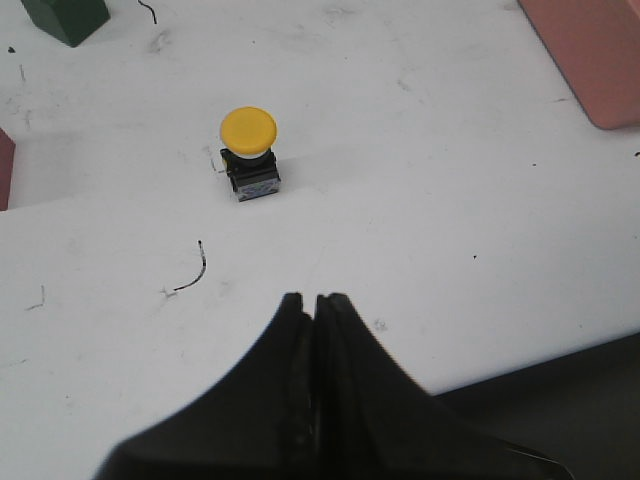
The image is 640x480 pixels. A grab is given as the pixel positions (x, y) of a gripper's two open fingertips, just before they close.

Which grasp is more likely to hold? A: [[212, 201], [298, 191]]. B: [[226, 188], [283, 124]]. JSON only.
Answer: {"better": "B", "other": "misses"}

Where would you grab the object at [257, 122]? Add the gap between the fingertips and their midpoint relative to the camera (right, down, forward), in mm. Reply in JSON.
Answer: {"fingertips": [[209, 156], [292, 149]], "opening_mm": 60, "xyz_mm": [-50, -46, 353]}

